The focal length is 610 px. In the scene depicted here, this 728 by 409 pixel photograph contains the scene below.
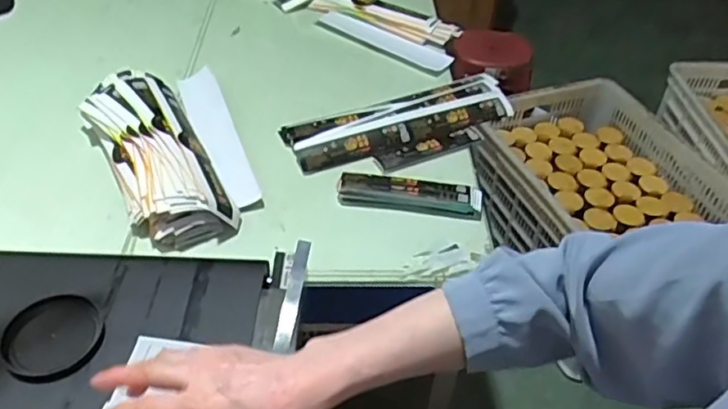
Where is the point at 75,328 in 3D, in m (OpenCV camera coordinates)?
(-0.277, 0.119, 0.584)

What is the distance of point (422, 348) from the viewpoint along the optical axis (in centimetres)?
47.4

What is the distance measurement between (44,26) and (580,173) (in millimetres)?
1193

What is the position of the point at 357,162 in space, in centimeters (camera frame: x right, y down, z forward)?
(-0.9, -6.3, 90.9)

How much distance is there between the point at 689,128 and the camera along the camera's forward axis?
148.9 cm

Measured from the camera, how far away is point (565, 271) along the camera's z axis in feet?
1.532

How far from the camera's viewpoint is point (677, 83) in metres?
1.545

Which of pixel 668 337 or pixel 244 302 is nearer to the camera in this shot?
pixel 668 337

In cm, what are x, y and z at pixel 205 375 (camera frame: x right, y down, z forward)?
(-12.1, 13.1, 46.7)

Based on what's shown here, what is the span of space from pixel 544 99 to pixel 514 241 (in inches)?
14.96

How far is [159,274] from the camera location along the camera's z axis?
0.643 m

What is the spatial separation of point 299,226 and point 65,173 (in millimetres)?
397

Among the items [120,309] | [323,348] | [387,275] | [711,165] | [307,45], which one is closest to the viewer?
[323,348]

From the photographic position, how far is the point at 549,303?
0.463 meters

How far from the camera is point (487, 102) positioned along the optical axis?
40.25 inches

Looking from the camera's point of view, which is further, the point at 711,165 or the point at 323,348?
the point at 711,165

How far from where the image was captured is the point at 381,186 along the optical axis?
0.857 m

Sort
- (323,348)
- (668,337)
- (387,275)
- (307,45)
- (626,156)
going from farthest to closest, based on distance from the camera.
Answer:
(626,156), (307,45), (387,275), (323,348), (668,337)

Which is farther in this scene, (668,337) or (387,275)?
(387,275)

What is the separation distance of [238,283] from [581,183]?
987 millimetres

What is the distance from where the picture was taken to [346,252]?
0.809 m

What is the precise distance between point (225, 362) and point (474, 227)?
1.478 feet

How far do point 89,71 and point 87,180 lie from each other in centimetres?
36.3
